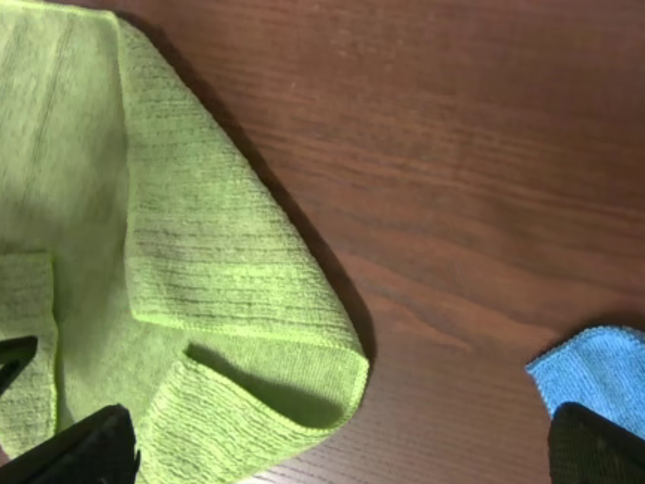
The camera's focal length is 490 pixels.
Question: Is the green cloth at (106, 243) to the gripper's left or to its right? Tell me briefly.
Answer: Should be left.

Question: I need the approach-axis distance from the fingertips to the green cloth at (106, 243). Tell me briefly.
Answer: It's 7.6 in.

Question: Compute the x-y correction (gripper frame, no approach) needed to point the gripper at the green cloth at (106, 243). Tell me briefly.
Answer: Shift 5.4 in left and 1.4 in down.

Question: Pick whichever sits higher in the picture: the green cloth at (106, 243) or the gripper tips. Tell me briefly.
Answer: In the picture, the green cloth at (106, 243) appears higher than the gripper tips.

